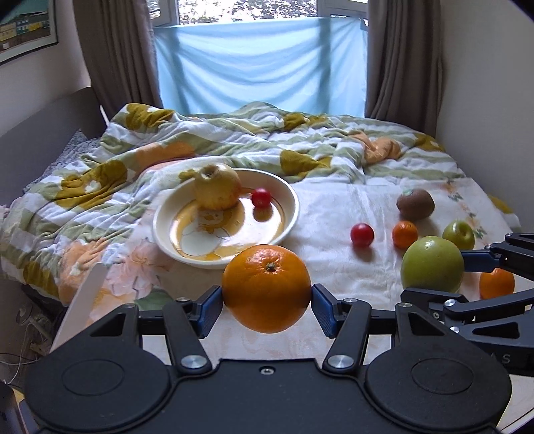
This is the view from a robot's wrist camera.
Suppose the big orange @ (266, 282) and the kiwi @ (416, 202) swapped spots. In the image, which side of the kiwi @ (416, 202) would the big orange @ (266, 282) then be on: left or right?
1) left 2) right
Answer: 2)
Poking the kiwi @ (416, 202) so it moves away from the image's vertical centre line: right or left side?
1) left 2) right
Answer: 1)
Exchanging the green apple @ (433, 262) with the big orange @ (266, 282), does the green apple @ (433, 262) travel toward the image's right or left side?
1) right 2) left
Answer: 2)
Which half of the photo should I crop off to remove the green apple @ (433, 262), left or right?
1) right 2) left
Answer: 1)
